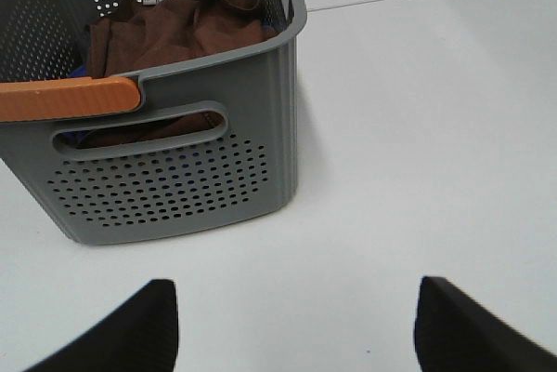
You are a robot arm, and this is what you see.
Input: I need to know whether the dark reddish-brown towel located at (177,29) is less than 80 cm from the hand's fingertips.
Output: yes
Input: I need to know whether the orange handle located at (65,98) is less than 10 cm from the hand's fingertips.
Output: no
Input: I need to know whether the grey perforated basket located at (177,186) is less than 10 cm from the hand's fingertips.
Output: no
